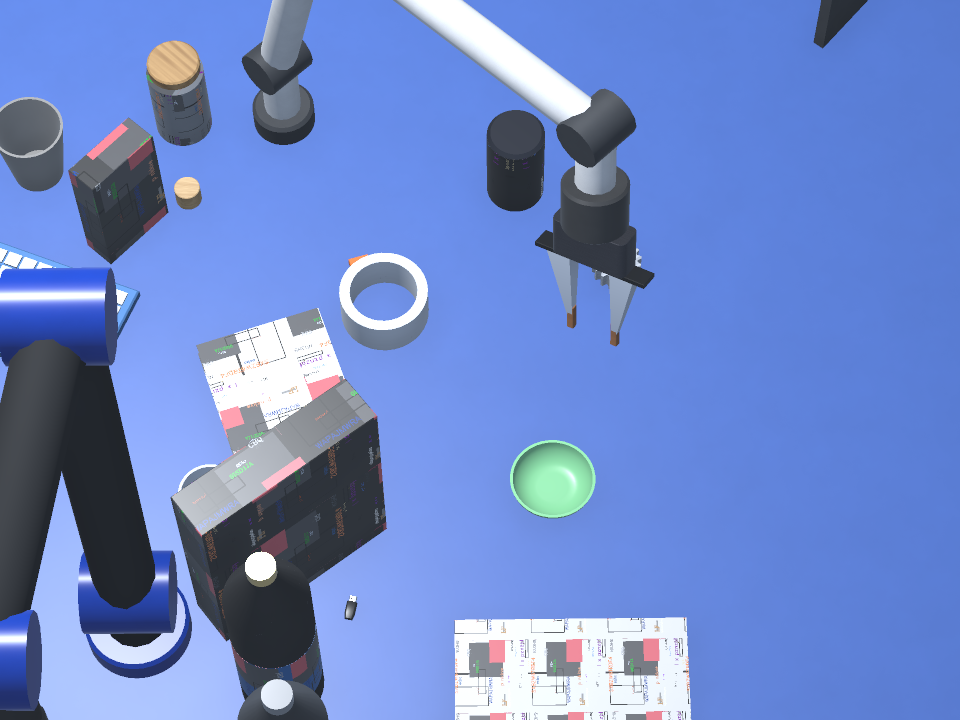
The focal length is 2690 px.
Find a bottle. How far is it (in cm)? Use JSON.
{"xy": [272, 624], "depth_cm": 262.1}
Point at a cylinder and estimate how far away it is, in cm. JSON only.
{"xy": [187, 193], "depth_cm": 311.0}
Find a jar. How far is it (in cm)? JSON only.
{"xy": [178, 93], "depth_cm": 306.8}
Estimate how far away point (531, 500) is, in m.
2.948
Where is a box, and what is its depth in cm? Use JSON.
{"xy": [119, 190], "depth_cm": 300.0}
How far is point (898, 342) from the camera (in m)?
3.044
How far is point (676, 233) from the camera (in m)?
3.112
